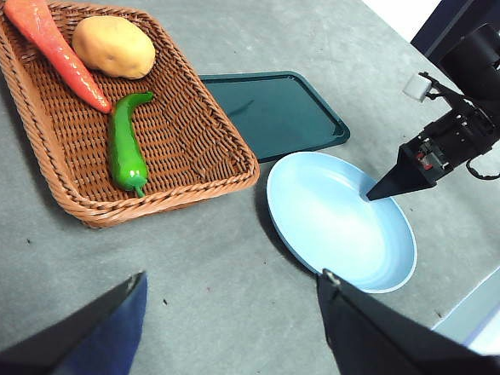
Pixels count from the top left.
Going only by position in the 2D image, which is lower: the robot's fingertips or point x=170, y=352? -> Point x=170, y=352.
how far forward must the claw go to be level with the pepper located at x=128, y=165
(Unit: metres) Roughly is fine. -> 0.23 m.
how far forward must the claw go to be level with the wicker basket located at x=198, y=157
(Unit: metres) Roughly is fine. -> 0.30 m.
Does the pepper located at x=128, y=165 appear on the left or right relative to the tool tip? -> Left.
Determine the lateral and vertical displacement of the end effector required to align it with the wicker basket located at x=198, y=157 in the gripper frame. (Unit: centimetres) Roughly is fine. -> Left by 4 cm, down by 3 cm.
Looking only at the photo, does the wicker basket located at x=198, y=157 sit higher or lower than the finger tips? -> Higher.
